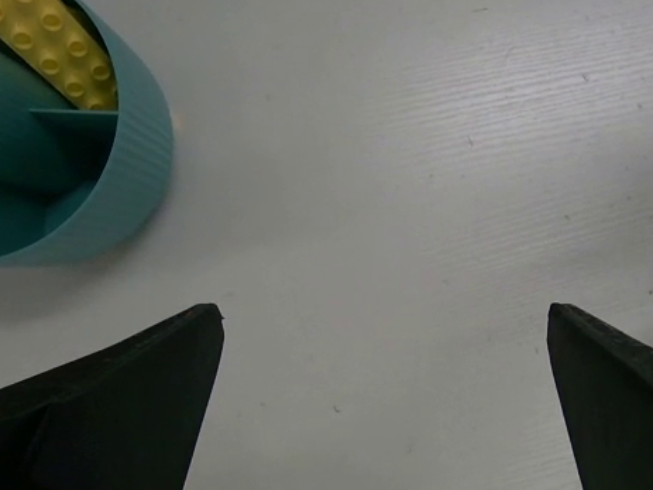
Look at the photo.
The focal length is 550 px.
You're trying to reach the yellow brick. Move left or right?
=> Left
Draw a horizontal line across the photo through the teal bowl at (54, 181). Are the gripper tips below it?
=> Yep
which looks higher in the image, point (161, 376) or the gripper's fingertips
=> The gripper's fingertips
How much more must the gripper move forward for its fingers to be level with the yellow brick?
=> Around 6.4 inches
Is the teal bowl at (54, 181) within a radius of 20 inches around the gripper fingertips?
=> Yep
